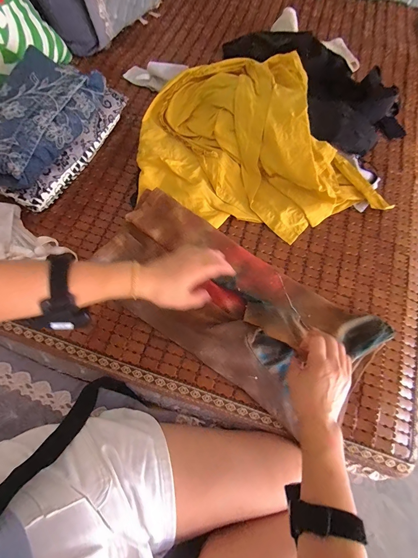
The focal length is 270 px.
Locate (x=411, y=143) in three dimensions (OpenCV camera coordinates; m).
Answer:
(0.492, -0.330, 0.656)

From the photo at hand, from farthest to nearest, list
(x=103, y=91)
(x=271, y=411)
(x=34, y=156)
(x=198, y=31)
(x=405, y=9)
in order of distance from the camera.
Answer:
(x=405, y=9)
(x=198, y=31)
(x=103, y=91)
(x=34, y=156)
(x=271, y=411)

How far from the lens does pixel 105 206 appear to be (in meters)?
0.559

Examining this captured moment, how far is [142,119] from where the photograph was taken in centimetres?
62.9

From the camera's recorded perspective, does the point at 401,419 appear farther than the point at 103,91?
No

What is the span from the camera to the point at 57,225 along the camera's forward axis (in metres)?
0.536

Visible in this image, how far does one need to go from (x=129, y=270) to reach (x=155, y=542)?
0.355 metres

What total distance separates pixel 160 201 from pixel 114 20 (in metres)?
0.567

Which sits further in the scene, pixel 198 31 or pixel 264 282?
pixel 198 31

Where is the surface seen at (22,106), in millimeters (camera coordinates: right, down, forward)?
(-317, -292, 458)

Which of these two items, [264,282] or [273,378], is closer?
[273,378]

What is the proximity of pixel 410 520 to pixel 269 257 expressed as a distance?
0.900 m

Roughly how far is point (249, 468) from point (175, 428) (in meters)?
0.126

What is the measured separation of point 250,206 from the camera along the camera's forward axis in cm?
54.9

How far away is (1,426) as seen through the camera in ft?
1.394

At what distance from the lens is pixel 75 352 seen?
0.459m

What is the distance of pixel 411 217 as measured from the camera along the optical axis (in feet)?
1.899

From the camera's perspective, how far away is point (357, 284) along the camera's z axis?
20.18 inches

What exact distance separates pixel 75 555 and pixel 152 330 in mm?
274

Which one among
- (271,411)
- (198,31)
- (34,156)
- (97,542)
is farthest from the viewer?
(198,31)

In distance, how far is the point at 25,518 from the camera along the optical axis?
0.274 m

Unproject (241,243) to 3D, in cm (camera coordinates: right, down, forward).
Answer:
(6.5, -7.1, 53.3)

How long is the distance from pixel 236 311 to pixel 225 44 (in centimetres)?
79.8
